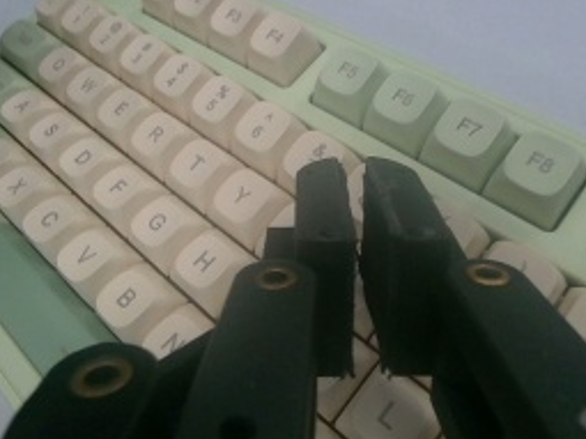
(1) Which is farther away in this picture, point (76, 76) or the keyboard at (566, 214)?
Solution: point (76, 76)
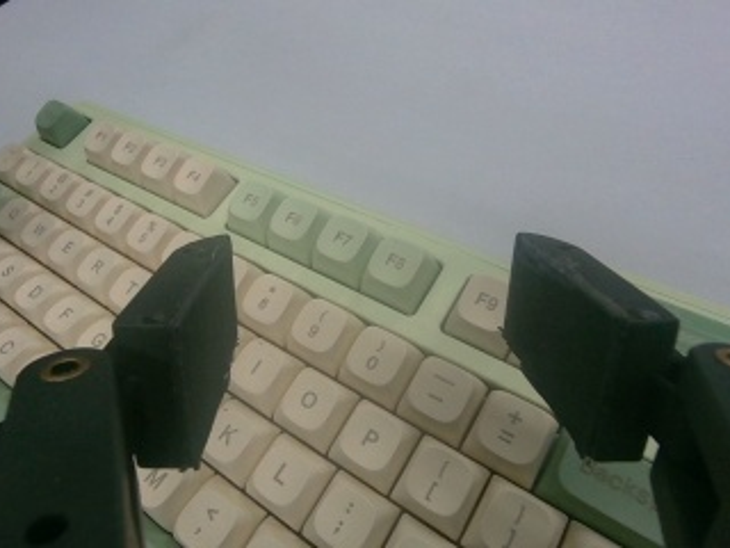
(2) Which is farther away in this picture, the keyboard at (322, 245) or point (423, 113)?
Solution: point (423, 113)
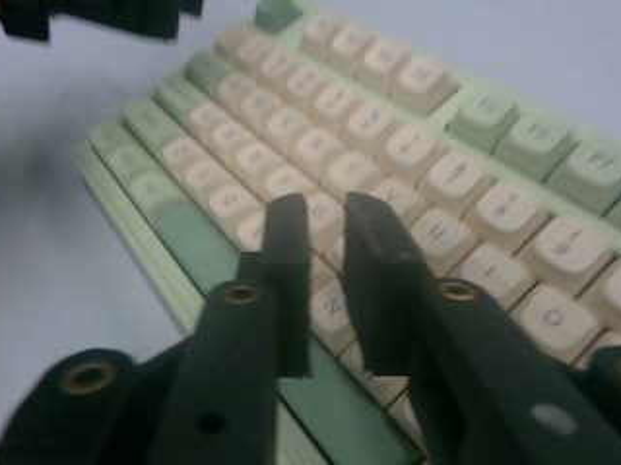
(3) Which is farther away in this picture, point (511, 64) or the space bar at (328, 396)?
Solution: point (511, 64)
